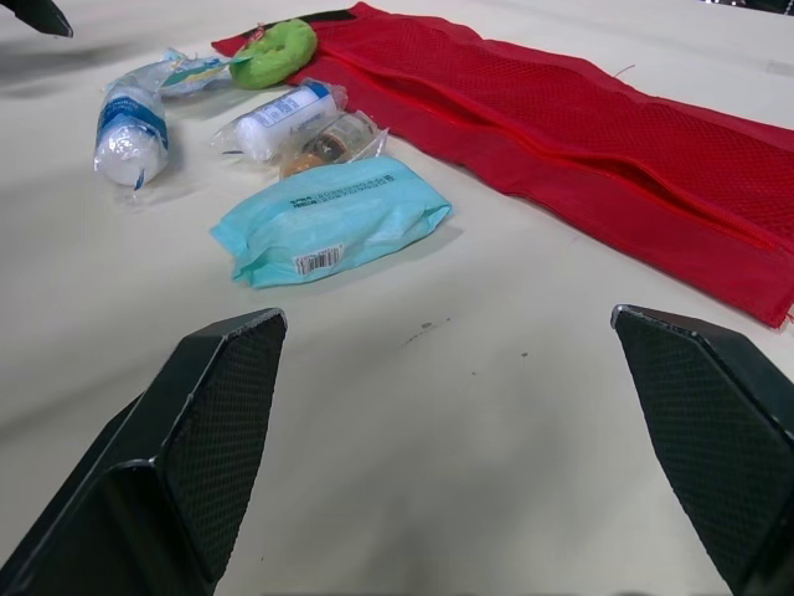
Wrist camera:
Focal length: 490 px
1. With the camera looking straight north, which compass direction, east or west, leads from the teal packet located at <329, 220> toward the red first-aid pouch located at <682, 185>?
east
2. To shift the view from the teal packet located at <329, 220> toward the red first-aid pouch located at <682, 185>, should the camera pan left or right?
right
